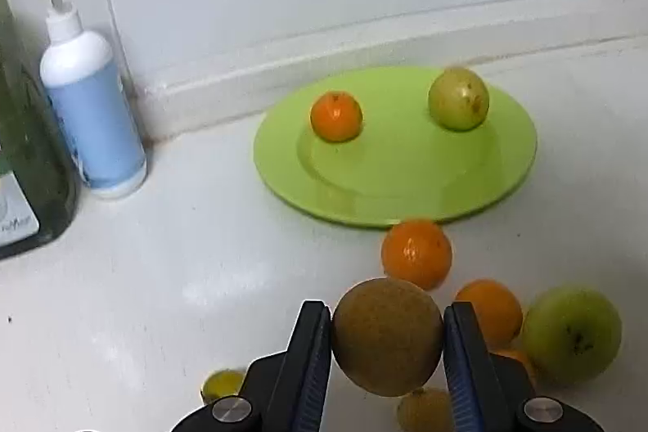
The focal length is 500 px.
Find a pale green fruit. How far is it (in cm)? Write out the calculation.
Position in the image: (458, 99)
Opposite edges: (459, 67), (459, 132)
Size in pixels = 132 - 67 = 65 px
True size: about 5.2 cm
Depth = focal length * true size / size in pixels = 500 * 5.2 / 65 = 40.0 cm
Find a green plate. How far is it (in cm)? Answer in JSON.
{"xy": [392, 196], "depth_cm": 34.8}
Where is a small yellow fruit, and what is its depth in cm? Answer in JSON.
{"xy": [425, 413], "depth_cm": 20.6}
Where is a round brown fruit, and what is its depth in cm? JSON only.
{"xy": [387, 347], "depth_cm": 11.0}
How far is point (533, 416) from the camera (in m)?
0.08
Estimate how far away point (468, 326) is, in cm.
10.7
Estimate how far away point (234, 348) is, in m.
0.26
